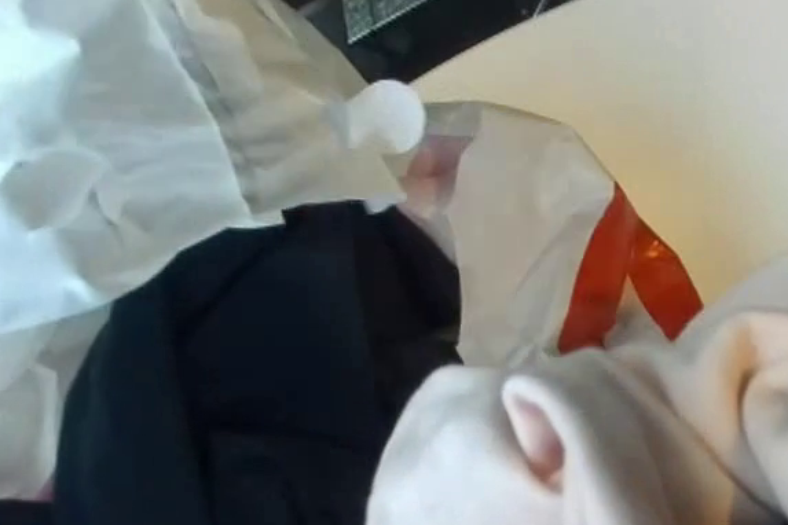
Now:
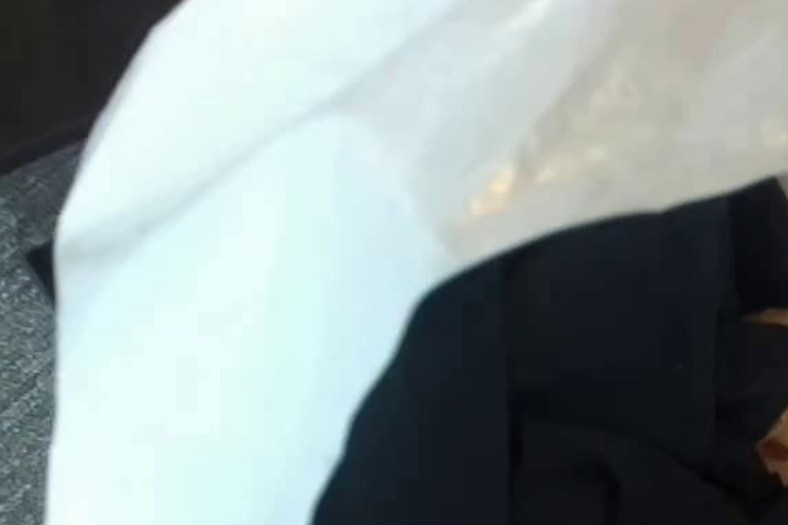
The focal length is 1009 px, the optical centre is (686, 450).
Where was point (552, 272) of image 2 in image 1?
[218, 315]
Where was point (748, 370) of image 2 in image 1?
[406, 365]
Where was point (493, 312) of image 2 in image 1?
[171, 348]
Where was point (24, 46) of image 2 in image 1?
out of view
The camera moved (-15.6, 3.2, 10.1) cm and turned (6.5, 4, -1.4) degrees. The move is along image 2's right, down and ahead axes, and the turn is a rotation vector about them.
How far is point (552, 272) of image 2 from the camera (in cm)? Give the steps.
Match in image 1: (218, 315)
Lens distortion: small
Without the rotation = (218, 315) rotated by (-6.5, -4, 1.4) degrees = (137, 415)
Disparity in x = 137 - 552 = -415 px
Pixels from centre = 137 - 686 = -549 px
Depth = (focal length * move right - pixels from centre * move ahead) / disparity = (1009 * (-15.6) - (-549) * 10.1) / (-415) = (-15740.4 - (-5544.9)) / (-415) = -10195.5 / (-415) = 24.6 cm
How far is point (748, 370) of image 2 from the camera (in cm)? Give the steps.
Match in image 1: (406, 365)
Lens distortion: small
Without the rotation = (406, 365) rotated by (-6.5, -4, 1.4) degrees = (330, 471)
Disparity in x = 330 - 748 = -418 px
Pixels from centre = 330 - 686 = -356 px
Depth = (focal length * move right - pixels from centre * move ahead) / disparity = (1009 * (-15.6) - (-356) * 10.1) / (-418) = (-15740.4 - (-3595.6)) / (-418) = -12144.8 / (-418) = 29.1 cm
